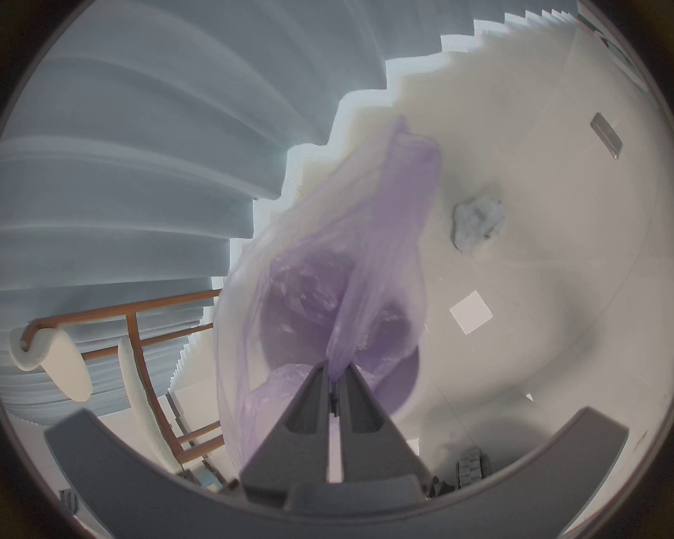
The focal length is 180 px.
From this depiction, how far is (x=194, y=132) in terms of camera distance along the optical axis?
0.756ft

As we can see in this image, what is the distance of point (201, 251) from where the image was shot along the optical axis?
52.2cm

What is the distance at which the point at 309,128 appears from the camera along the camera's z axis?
0.341m

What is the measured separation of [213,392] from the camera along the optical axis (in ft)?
2.768

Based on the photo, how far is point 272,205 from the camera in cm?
53.2

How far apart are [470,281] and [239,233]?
1.994ft

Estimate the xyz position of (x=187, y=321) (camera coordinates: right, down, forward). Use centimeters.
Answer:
(-70.6, 24.5, 70.2)

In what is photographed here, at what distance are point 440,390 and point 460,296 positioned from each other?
8.60 inches

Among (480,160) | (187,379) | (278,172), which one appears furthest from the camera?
(187,379)

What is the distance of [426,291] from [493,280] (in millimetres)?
137

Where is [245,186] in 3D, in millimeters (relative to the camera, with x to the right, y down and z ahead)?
(-214, -198, 384)

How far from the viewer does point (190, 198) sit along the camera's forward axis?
1.152 ft

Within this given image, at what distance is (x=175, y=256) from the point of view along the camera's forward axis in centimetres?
44.5

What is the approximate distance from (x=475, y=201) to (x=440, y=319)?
23.7 cm

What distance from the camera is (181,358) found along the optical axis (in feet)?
3.728

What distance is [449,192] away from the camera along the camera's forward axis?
31.5 centimetres

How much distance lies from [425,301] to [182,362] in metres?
1.843

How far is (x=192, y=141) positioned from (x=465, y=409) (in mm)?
797

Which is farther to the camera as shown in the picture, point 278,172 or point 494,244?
point 278,172

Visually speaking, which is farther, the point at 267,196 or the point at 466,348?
the point at 267,196

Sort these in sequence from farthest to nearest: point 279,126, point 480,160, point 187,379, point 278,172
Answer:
point 187,379, point 278,172, point 279,126, point 480,160

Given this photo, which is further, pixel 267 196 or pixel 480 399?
pixel 267 196

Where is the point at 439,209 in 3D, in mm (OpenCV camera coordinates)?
(210, -123, 328)
